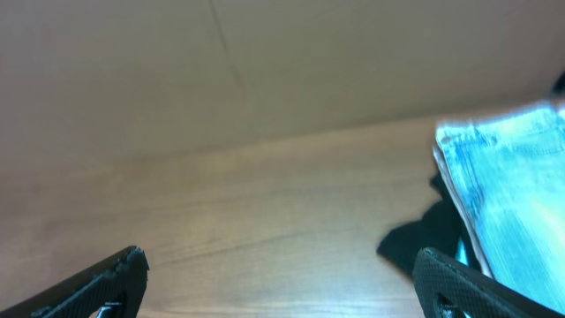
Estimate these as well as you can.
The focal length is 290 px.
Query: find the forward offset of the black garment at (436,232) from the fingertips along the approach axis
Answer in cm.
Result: 28.8
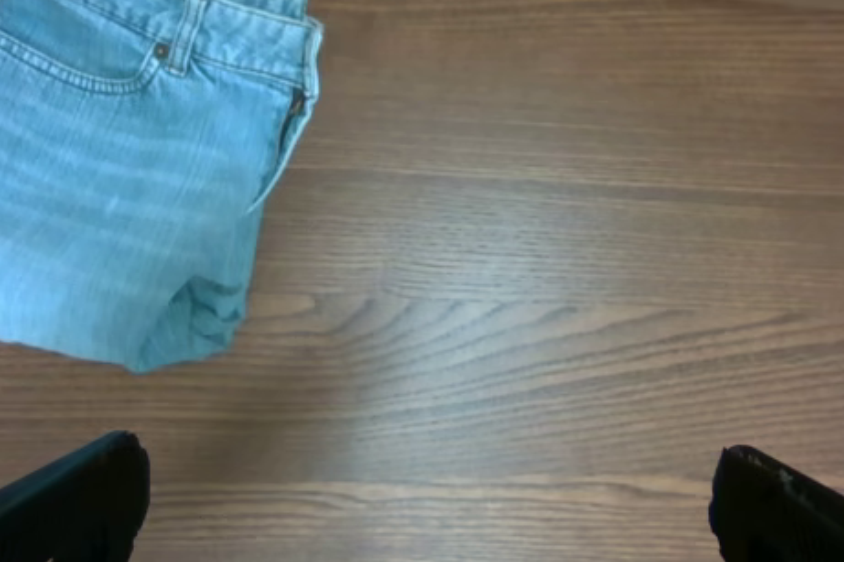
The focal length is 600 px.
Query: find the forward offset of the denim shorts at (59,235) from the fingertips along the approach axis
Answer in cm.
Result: 24.0
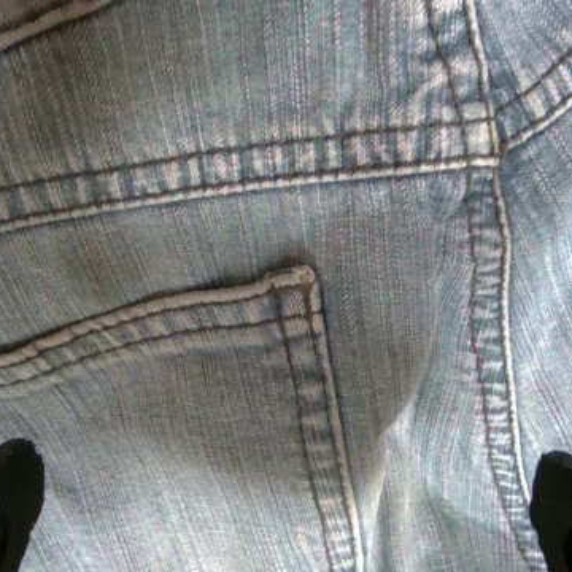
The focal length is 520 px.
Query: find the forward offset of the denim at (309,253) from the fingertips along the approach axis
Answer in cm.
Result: 5.0
